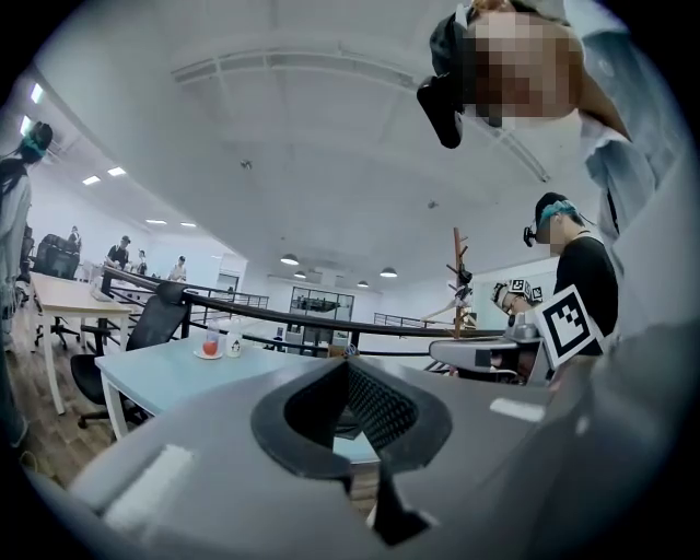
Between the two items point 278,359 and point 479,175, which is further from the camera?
point 479,175

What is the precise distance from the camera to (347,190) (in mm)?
3347

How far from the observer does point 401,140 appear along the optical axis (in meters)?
2.017

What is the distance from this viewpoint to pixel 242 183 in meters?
3.048

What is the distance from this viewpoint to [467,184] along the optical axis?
2.472m

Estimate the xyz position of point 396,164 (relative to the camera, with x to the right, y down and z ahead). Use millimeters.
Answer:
(920, -2001, 2487)

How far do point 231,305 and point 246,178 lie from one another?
10.959ft

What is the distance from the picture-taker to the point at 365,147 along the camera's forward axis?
88.94 inches

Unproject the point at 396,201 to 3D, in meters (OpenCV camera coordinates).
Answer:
(1.185, -1.738, 3.441)

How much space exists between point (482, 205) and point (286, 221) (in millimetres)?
5148

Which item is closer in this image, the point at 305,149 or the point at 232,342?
the point at 232,342

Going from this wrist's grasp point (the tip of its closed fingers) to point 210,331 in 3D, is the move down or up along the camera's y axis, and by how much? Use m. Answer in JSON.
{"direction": "down", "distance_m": 0.253}

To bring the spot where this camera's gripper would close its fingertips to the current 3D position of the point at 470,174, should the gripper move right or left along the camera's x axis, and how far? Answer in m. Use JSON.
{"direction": "right", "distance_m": 2.263}

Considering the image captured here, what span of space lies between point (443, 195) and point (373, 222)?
1916mm

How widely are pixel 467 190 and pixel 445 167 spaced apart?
79.6 centimetres

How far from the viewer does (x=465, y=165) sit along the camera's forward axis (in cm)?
210.7

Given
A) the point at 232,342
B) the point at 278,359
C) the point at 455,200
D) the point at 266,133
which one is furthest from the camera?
the point at 455,200

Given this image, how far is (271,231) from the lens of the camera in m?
5.181

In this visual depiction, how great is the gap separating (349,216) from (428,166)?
7.506 feet

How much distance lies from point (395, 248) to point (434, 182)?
2.944 m

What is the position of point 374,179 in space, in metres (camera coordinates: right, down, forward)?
(0.601, -1.942, 2.935)

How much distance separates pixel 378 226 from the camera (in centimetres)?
448.0

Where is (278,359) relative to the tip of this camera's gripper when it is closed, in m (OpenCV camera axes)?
(-0.425, 0.462, 0.836)

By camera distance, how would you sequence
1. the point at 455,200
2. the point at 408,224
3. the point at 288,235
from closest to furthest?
the point at 455,200, the point at 408,224, the point at 288,235

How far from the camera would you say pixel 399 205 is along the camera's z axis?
3520 mm

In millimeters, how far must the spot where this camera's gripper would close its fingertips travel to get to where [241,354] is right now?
1048
